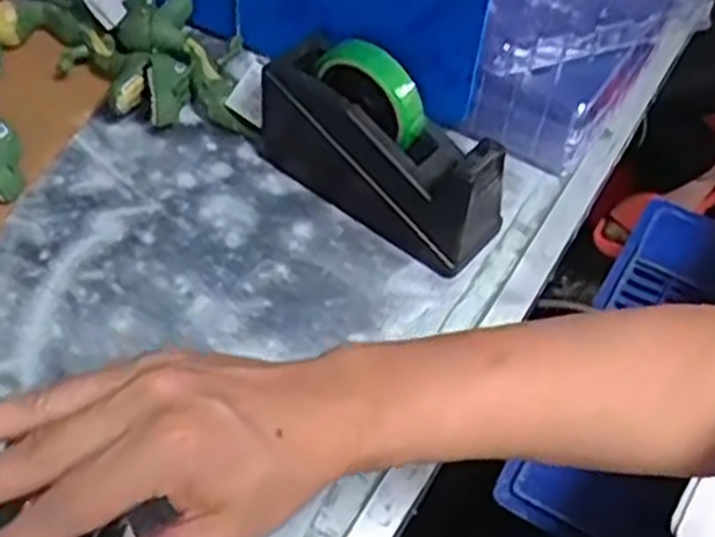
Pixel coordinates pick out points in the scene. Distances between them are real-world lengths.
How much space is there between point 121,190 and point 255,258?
0.434ft

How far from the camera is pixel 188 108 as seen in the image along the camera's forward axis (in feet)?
2.546

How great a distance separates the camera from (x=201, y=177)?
74.0cm

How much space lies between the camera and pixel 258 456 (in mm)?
335

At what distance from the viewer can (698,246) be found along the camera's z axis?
1.010 metres

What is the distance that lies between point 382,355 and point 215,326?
29.4 centimetres

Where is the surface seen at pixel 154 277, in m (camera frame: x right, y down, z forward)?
(-0.153, 0.007, 0.671)

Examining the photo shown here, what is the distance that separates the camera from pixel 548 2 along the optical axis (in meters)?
0.779

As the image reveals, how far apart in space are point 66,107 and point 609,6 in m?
0.474

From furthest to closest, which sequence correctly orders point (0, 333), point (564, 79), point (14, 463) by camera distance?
point (564, 79), point (0, 333), point (14, 463)

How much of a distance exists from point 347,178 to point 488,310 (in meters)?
0.150

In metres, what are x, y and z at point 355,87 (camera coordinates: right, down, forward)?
(-0.001, -0.134, 0.657)

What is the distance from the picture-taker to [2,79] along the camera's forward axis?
777 millimetres

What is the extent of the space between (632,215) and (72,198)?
94.0 centimetres

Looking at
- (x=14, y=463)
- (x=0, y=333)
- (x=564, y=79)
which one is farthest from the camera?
(x=564, y=79)

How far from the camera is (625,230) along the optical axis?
1.392m

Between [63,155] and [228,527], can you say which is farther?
[63,155]

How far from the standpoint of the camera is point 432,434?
37.2cm

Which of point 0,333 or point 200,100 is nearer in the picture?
point 0,333

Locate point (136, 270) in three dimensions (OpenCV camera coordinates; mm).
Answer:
(-168, 1, 674)

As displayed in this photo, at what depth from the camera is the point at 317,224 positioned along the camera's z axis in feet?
2.342

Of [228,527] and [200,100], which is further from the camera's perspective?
[200,100]

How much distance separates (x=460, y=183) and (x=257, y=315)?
17.8 cm
